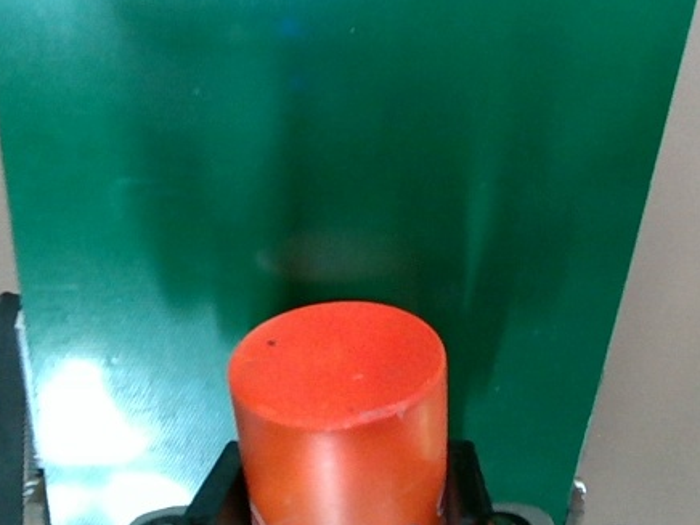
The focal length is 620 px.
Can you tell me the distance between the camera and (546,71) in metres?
0.13

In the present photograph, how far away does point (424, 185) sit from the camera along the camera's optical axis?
0.463 feet

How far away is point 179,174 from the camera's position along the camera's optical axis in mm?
140

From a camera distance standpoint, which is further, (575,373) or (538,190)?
(575,373)

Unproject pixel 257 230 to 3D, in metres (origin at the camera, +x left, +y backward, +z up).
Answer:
(0.021, -0.146, 0.008)

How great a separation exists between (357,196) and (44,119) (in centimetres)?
6.9

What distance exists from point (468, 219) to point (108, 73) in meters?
0.08

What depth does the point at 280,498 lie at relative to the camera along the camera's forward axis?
0.12 metres

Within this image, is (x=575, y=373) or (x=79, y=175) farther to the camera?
(x=575, y=373)

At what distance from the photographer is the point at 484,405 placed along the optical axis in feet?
0.55

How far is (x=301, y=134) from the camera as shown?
13.7cm

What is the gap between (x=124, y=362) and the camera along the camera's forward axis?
0.16 meters

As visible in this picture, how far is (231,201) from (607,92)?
8.8 centimetres

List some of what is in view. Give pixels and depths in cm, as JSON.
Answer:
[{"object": "orange cylinder", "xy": [341, 448], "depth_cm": 11.4}]

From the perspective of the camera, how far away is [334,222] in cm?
14.4

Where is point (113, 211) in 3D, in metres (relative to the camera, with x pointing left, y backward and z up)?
(0.053, -0.143, 0.012)

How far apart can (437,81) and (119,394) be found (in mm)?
110
